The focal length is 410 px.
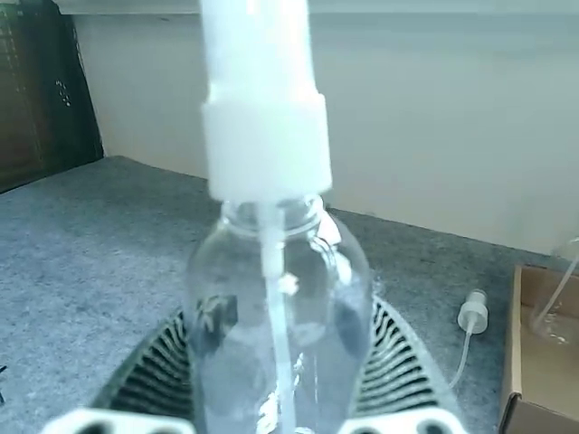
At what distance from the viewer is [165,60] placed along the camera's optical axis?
0.628 metres

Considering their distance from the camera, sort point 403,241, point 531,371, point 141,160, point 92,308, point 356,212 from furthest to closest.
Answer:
1. point 141,160
2. point 356,212
3. point 403,241
4. point 92,308
5. point 531,371

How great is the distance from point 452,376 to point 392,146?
0.904 ft

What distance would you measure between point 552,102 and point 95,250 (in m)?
0.509

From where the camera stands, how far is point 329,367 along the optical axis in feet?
0.284

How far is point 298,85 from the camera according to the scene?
7.2cm

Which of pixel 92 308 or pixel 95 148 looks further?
pixel 95 148

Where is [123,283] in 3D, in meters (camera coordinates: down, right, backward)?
(0.067, -0.180, -0.415)

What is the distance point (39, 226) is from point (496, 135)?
0.564 metres

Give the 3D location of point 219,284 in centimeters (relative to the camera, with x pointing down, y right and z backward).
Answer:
(1.4, -1.6, -8.3)

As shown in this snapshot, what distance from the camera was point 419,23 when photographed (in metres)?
0.418

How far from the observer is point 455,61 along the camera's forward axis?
0.417 meters

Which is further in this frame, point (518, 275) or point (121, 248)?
point (121, 248)

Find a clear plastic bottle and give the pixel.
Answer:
[281, 299]

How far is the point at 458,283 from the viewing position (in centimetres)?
40.7

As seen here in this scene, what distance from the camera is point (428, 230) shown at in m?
0.503

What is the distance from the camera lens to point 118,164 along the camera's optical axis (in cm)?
74.9

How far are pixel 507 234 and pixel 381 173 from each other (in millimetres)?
160
